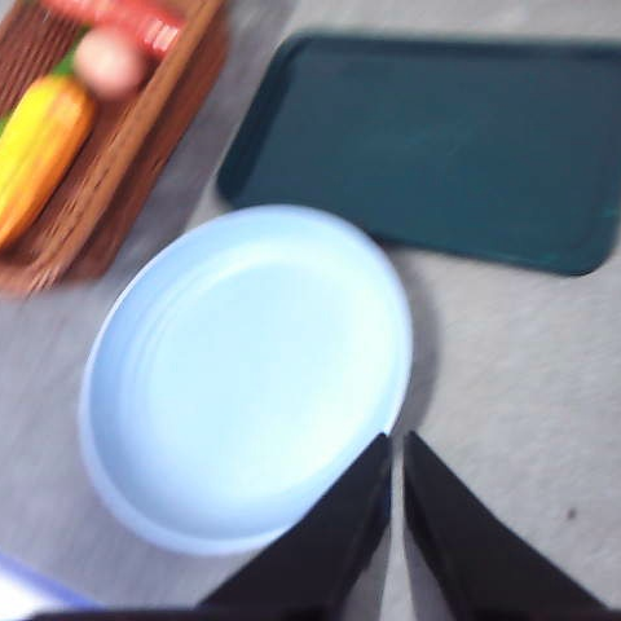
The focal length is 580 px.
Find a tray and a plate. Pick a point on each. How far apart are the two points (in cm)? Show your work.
Tray: at (448, 148), depth ≈ 37.2 cm
Plate: at (249, 374), depth ≈ 34.7 cm
Difference across the image ≈ 18.6 cm
Depth difference = 37.2 − 34.7 = 2.5 cm
Total distance = √(difference across the image² + depth difference²) = √(18.6² + 2.5²) = 18.8 cm
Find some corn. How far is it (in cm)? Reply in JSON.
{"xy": [29, 162], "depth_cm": 41.5}
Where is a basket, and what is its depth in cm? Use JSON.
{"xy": [127, 142], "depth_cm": 36.4}
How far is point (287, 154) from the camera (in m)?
0.408
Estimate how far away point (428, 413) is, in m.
0.313
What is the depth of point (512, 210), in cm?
34.3
